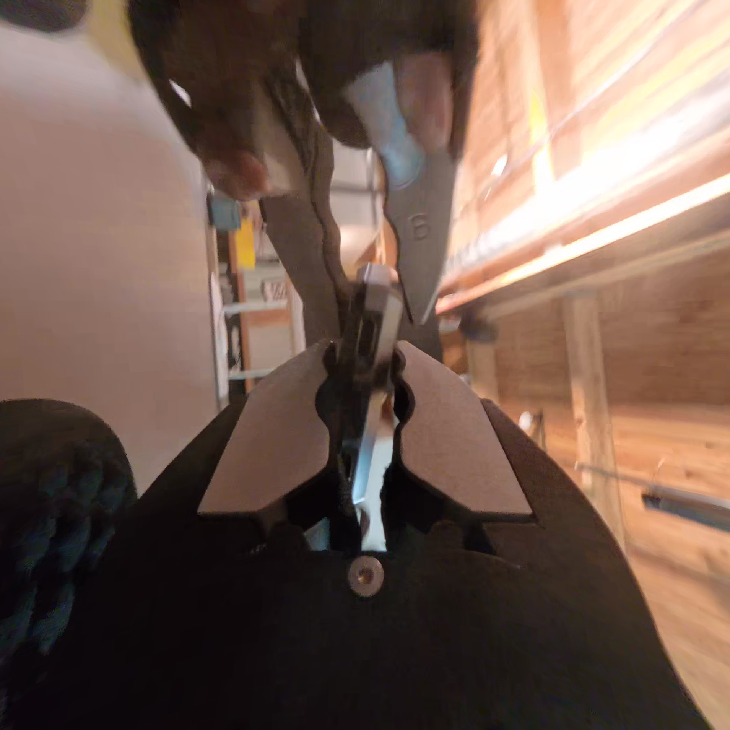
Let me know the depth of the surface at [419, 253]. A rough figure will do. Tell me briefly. 11 cm.
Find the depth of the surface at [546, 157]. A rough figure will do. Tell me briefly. Estimated at 241 cm.
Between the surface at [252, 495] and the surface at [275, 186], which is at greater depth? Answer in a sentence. The surface at [275, 186], it's more distant.
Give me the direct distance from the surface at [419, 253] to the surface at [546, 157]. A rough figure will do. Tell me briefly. Around 314 cm, point to point.
